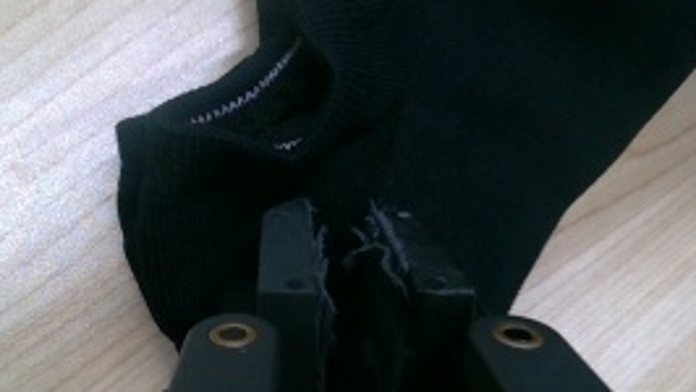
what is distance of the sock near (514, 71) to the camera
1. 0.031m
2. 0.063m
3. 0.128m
3
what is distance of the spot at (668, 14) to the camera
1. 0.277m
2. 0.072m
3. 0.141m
3
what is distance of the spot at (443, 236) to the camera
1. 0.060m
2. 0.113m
2
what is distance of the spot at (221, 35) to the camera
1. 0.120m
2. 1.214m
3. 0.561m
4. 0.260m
1
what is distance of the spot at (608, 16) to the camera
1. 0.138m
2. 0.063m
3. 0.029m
1
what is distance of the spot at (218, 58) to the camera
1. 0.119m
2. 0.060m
1
